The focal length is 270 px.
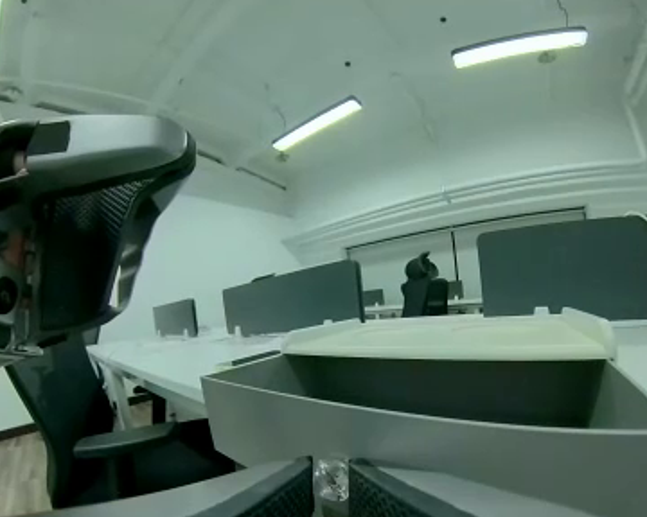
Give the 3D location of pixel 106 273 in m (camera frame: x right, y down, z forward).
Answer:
(-0.126, 0.003, 0.136)

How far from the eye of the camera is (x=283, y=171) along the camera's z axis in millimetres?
4946

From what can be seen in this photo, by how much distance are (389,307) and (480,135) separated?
8.680 ft

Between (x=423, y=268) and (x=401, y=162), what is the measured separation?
2502 mm

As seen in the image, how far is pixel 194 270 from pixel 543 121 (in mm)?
4679

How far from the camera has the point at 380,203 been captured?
4.019 metres

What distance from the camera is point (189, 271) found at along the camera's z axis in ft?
10.946

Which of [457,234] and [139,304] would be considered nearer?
[139,304]

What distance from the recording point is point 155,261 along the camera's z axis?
3.022 meters

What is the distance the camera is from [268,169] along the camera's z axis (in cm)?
483.5

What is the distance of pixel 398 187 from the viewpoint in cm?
385.0

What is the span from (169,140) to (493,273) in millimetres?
702

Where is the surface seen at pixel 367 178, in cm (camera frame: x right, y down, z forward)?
(66.1, -123.3, 416.7)

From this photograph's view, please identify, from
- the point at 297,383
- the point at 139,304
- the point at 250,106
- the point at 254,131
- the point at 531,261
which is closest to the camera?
the point at 297,383

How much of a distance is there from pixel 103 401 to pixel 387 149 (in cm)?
423.2

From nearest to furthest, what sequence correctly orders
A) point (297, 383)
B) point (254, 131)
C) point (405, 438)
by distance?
point (405, 438) < point (297, 383) < point (254, 131)

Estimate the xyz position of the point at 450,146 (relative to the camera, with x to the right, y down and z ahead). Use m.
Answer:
(1.631, -1.531, 3.391)

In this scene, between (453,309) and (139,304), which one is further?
(453,309)

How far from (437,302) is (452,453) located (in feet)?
11.120

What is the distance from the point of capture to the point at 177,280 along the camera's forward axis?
3.173 meters

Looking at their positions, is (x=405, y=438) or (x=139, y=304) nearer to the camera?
(x=405, y=438)

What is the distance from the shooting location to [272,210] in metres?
4.775

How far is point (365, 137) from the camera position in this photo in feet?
13.035
